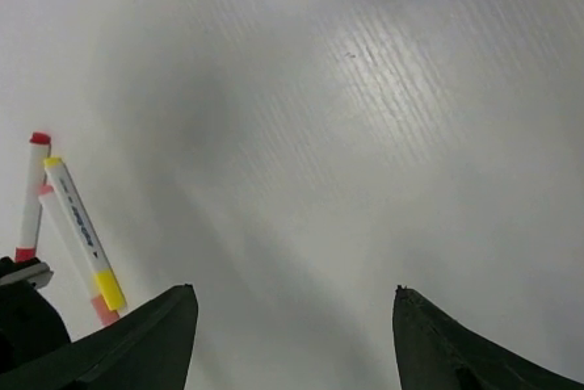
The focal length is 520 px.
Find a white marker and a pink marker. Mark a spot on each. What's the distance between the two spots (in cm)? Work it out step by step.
White marker: at (62, 183), depth ≈ 38.1 cm
Pink marker: at (41, 143), depth ≈ 37.7 cm
Gap in the image plane ≈ 3.2 cm
Depth gap = 38.1 - 37.7 = 0.4 cm
Straight-line distance = √(gap in the image plane² + depth gap²) = √(3.2² + 0.4²) = 3.2 cm
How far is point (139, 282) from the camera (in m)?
0.381
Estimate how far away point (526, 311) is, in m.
0.297
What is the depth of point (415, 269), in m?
0.313
